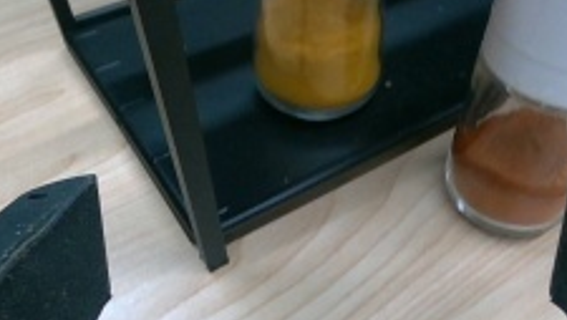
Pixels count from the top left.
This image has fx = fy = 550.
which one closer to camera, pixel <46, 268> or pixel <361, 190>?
pixel <46, 268>
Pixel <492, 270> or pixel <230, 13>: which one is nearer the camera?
pixel <492, 270>
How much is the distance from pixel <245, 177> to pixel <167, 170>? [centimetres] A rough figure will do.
4
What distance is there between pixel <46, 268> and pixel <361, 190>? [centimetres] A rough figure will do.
20
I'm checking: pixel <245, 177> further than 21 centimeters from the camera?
Yes.
